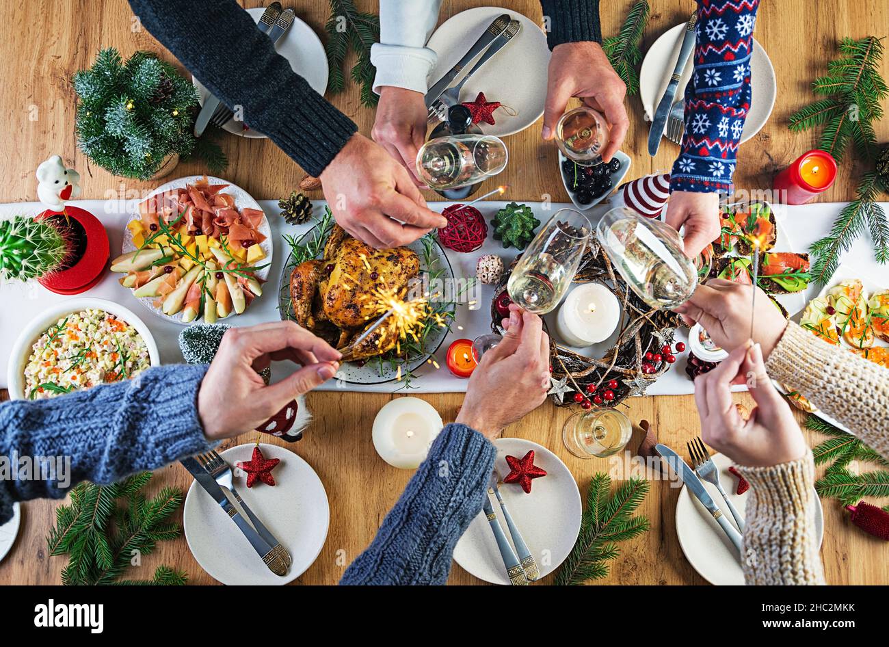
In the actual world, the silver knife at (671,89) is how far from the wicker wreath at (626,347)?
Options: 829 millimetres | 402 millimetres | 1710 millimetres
402 millimetres
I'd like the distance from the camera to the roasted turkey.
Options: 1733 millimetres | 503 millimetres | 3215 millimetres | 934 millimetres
934 millimetres
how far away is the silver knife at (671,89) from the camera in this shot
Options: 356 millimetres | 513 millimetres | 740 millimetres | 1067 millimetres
1067 millimetres
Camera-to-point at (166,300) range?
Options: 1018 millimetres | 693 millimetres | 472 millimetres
1018 millimetres
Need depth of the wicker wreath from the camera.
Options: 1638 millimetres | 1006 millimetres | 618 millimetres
1006 millimetres
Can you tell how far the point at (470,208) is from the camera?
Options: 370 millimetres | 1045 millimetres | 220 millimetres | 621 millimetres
1045 millimetres
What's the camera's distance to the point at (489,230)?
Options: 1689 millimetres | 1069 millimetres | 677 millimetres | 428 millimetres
1069 millimetres
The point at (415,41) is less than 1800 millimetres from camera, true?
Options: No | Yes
Yes
